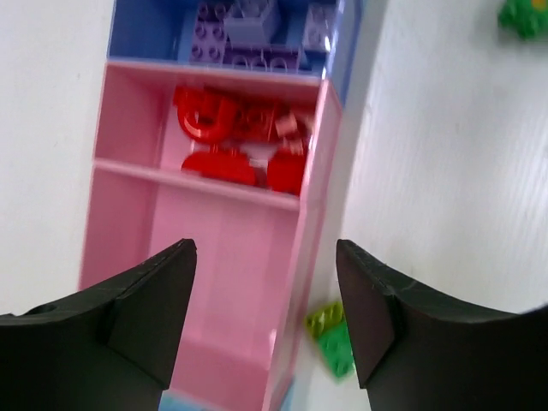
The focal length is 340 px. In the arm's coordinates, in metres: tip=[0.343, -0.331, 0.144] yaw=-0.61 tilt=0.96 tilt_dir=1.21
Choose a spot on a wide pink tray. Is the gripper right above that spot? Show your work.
Wide pink tray: at (218, 257)
Where the gripper would land: (296, 239)
Offset right in the image ≈ -0.091 m
Offset up in the image ≈ -0.021 m
Image right, in the arm's axes = (cos(yaw), sin(yaw)) = (cos(-0.61), sin(-0.61)) = (0.820, -0.573)
Image up, in the arm's axes = (-sin(yaw), cos(yaw)) = (0.573, 0.820)
Move = offset right * image right + offset up * image up = -0.091 * (0.820, -0.573) + (-0.021) * (0.573, 0.820) = (-0.087, 0.035) m
Goal = tip + move = (0.343, -0.331) + (-0.087, 0.035) = (0.256, -0.296) m
Length of the move = sqrt((-0.087)^2 + 0.035^2) = 0.094 m
Lined up (within 0.02 m)? 0.094 >= 0.02, so no
